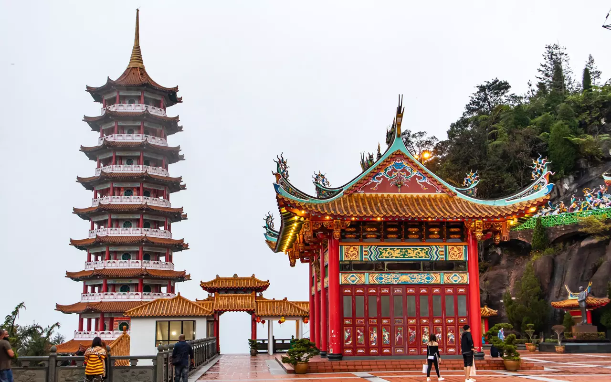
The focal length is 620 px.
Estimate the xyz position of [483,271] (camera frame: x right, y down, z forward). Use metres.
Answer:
(13.75, 6.24, 47.88)

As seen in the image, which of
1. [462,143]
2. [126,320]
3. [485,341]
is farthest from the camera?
[462,143]

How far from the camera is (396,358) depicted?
66.1 feet

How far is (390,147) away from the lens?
22031 millimetres

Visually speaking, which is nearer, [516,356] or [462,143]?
[516,356]

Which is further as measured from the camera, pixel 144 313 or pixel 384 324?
pixel 144 313

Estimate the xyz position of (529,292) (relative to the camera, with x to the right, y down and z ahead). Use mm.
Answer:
(14062, 6378, 39031)

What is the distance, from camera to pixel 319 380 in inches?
659

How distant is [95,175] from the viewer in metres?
52.2

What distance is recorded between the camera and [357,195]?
70.7 feet

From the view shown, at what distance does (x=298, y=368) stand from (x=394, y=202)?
6.34 meters

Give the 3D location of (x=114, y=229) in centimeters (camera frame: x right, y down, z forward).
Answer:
(-1552, 312, 5041)

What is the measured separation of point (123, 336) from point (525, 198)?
2439cm

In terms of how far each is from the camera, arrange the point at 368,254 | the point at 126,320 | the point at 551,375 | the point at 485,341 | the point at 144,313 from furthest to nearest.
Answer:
the point at 126,320 → the point at 144,313 → the point at 485,341 → the point at 368,254 → the point at 551,375

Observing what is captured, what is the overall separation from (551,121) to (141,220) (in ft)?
119

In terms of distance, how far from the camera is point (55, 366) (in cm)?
1534

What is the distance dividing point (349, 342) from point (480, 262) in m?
30.6

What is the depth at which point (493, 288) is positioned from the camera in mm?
45031

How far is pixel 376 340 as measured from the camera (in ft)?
67.1

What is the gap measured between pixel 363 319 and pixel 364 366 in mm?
1679

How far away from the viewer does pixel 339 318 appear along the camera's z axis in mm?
20266

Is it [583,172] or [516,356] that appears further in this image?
[583,172]

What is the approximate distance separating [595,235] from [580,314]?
275 inches
